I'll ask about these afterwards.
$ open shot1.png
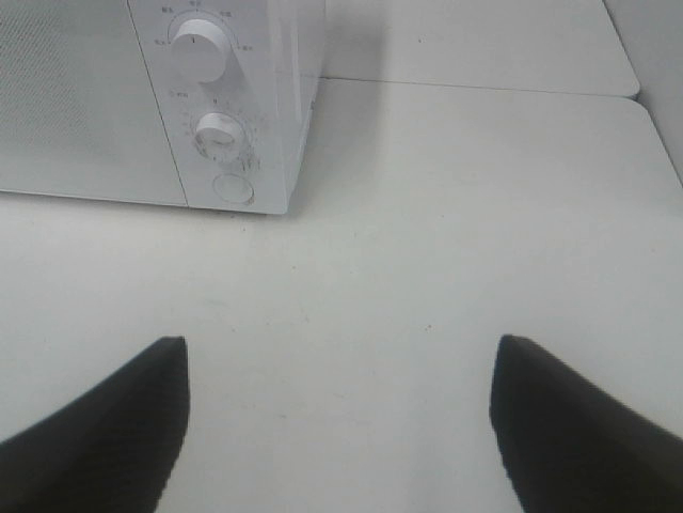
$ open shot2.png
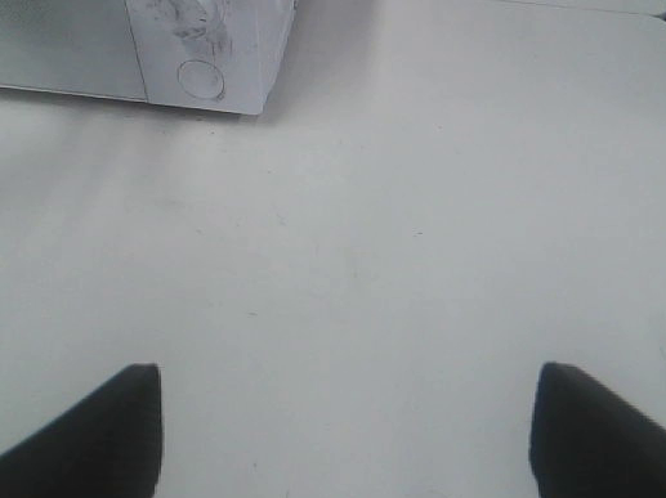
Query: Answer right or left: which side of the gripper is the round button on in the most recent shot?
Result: left
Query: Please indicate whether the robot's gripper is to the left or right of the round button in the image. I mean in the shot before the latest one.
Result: right
